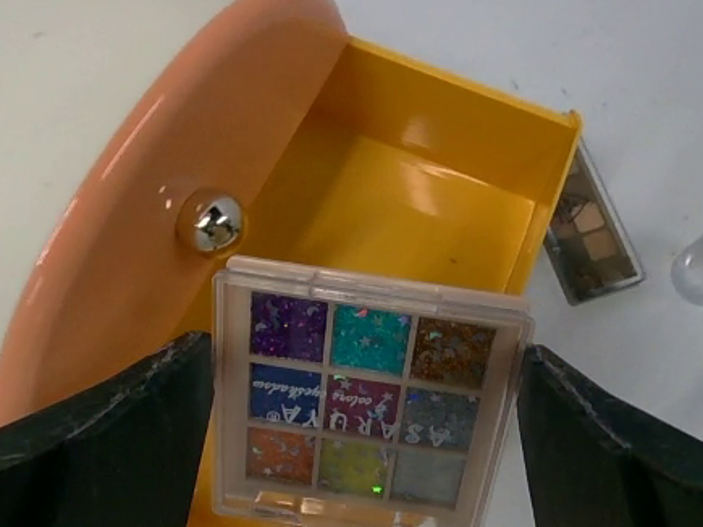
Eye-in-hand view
The z-distance from the camera to the spot at pixel (464, 246) is 12.5 inches.
The spot at pixel (370, 16) and the spot at pixel (543, 47) sit about 5.2 inches from each other.
Relative to the camera, the spot at pixel (201, 493) sits at a depth of 11.2 inches.
The straight-line distance between the spot at pixel (650, 193) and the spot at pixel (201, 493) is 13.5 inches.
Between the spot at pixel (443, 316) and the spot at pixel (650, 193), the more distant from the lens is the spot at pixel (650, 193).
The distance between the lens and the spot at pixel (370, 16) is 19.0 inches.
In this image, the depth of the spot at pixel (517, 4) is roughly 18.9 inches.
